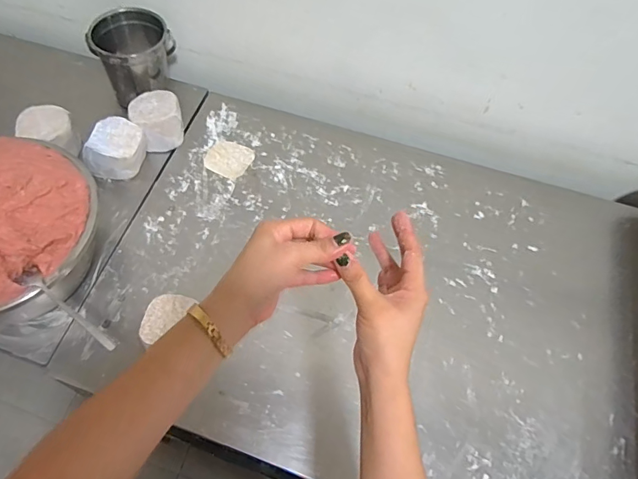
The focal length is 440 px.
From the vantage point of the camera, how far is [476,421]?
623 millimetres

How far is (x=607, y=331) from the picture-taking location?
0.730m

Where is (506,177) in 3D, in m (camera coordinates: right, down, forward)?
(0.335, -0.111, 0.871)

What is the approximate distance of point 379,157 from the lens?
85.1cm

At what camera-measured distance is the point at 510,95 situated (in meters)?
0.805

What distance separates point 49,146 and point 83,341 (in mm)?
288

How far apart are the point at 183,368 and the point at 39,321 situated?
415mm

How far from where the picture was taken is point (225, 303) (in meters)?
0.329

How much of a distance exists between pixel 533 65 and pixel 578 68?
0.204 feet

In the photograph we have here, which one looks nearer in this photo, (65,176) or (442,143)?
(65,176)

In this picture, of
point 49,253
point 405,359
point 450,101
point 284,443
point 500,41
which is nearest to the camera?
point 405,359

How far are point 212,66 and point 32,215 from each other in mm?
491

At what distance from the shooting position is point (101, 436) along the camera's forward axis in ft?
0.980

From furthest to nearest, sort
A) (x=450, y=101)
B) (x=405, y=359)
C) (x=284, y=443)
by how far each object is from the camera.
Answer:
(x=450, y=101)
(x=284, y=443)
(x=405, y=359)

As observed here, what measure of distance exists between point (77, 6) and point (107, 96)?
0.176 m

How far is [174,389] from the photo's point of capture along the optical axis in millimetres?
320

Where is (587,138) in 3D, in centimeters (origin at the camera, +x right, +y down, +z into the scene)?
(45.6, -17.1, 84.8)

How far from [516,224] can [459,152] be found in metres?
0.185

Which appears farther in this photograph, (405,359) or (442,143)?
(442,143)

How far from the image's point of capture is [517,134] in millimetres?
861

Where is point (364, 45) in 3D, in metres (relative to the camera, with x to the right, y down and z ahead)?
(0.071, -0.326, 0.780)

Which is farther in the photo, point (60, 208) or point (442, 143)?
point (442, 143)

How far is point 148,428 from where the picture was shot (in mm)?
314
